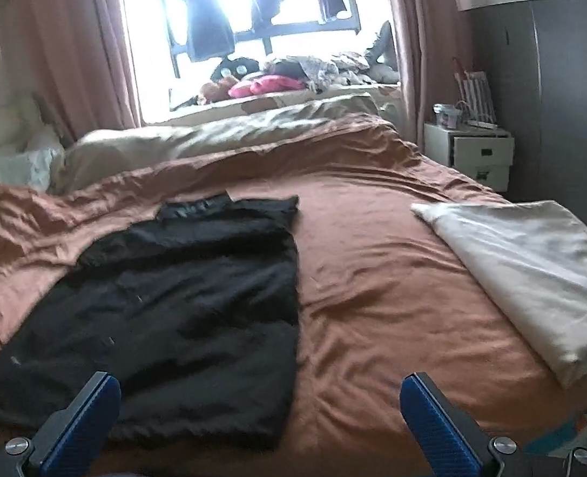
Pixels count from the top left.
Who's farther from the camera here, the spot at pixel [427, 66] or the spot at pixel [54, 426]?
The spot at pixel [427, 66]
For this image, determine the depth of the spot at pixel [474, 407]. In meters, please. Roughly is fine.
0.26 m
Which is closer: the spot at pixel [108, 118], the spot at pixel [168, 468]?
The spot at pixel [168, 468]
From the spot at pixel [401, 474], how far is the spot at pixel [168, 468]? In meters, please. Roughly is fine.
0.22 m
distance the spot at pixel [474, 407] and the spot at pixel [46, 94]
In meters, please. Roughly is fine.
2.34 m
